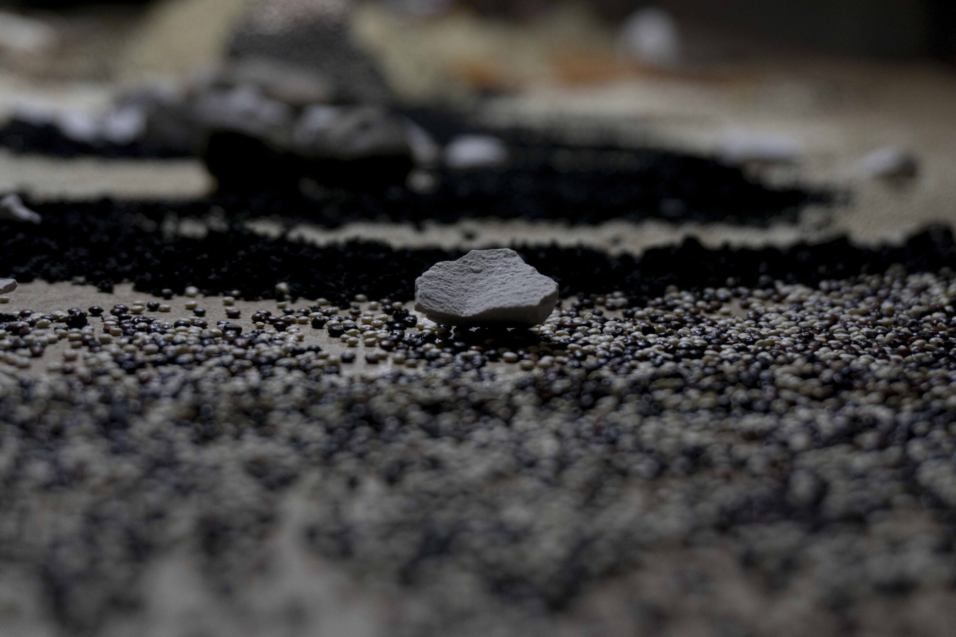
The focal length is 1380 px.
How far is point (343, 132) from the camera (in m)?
0.364
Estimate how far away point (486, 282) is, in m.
0.204
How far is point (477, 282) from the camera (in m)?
0.204
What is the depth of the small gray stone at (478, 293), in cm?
21.0
